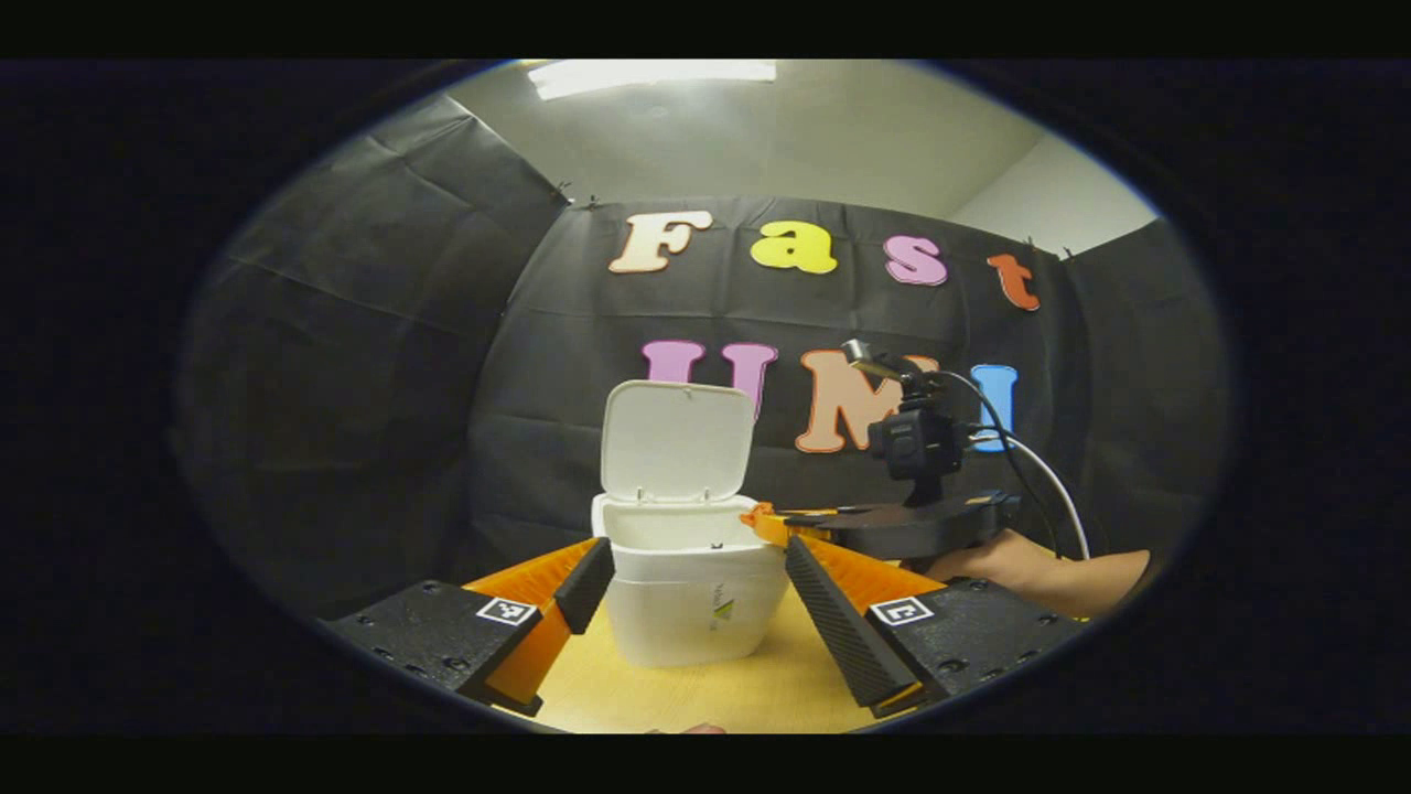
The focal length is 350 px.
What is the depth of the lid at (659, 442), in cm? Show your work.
True span ≈ 19.4 cm
Edge pixels: (602, 438), (750, 449)
Span in pixels = sqrt((750 - 602)^2 + (449 - 438)^2) = 148 px
Distance = focal length * true span / span in pixels = 350 * 19.4 / 148 = 45.9 cm
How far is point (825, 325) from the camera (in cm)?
80.8
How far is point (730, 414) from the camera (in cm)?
45.2
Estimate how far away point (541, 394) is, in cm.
84.5
